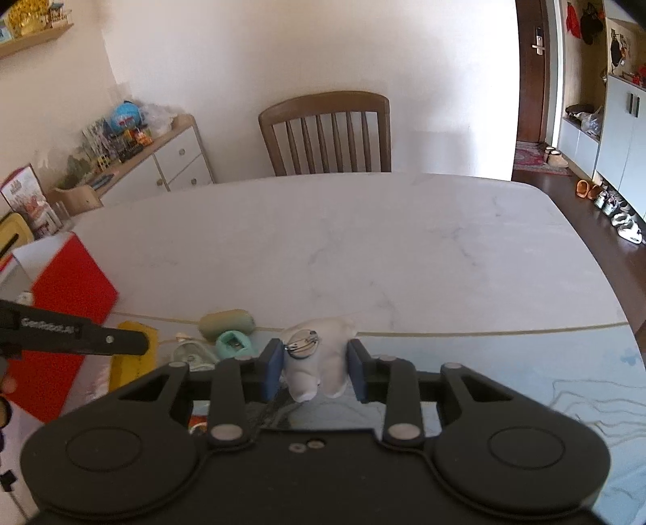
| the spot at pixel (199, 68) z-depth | 91.2 centimetres |
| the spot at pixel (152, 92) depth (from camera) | 98.5 centimetres |
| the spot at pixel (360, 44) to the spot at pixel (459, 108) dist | 42.7 centimetres |
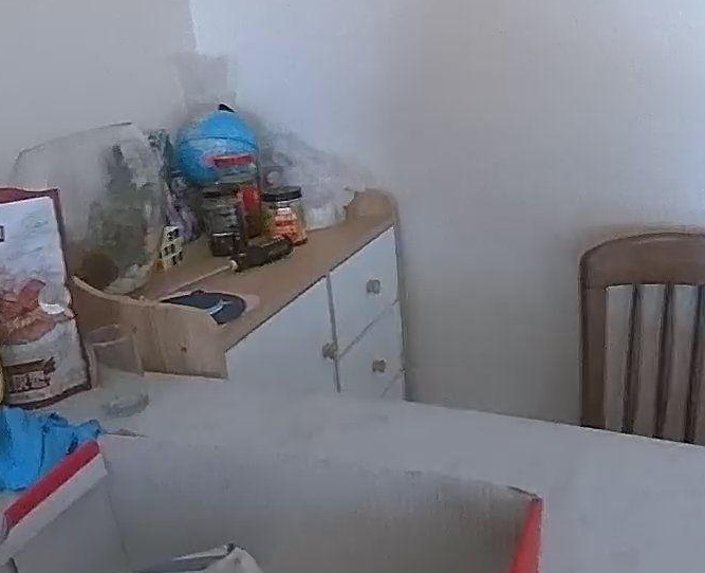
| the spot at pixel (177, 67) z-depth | 136.8 centimetres |
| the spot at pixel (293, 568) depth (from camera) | 45.6 centimetres |
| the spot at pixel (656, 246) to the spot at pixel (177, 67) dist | 86.5 centimetres |
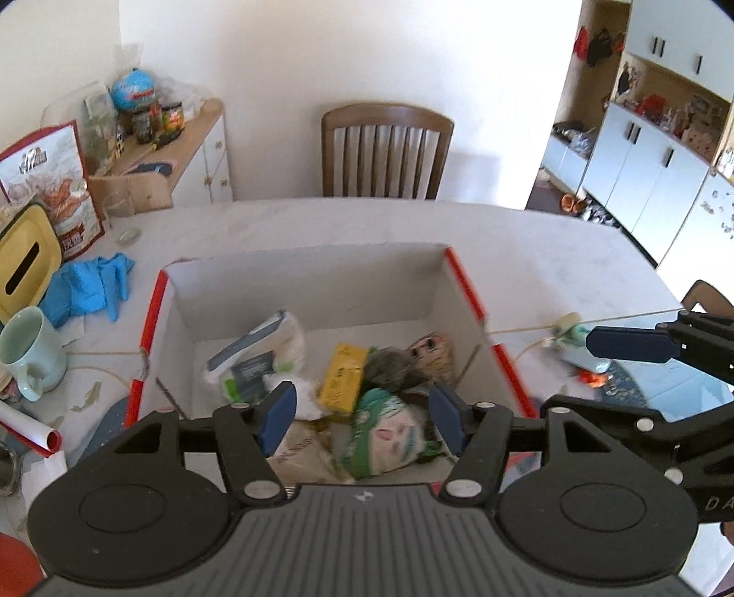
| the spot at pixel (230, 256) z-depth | 29.7 centimetres |
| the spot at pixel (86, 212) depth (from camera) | 42.5 centimetres |
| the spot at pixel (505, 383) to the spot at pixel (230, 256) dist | 25.9 centimetres |
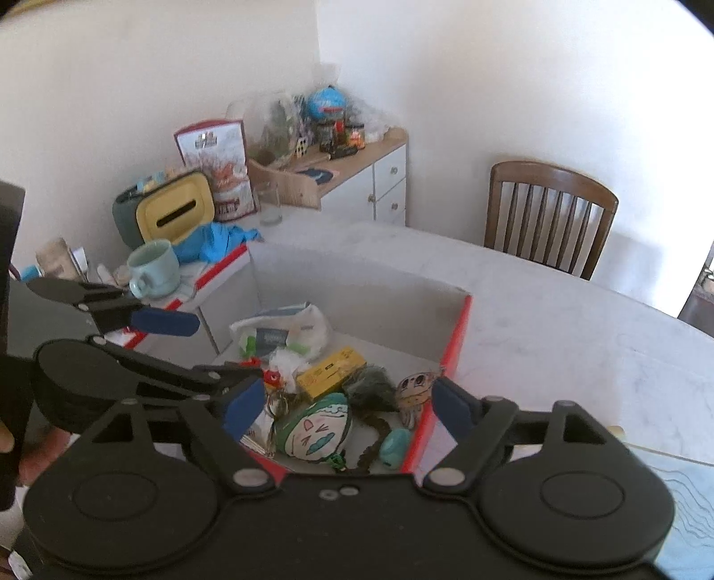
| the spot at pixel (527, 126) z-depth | 88.0 centimetres |
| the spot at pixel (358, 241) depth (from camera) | 60.2 centimetres |
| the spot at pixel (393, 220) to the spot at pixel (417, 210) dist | 16.8 centimetres |
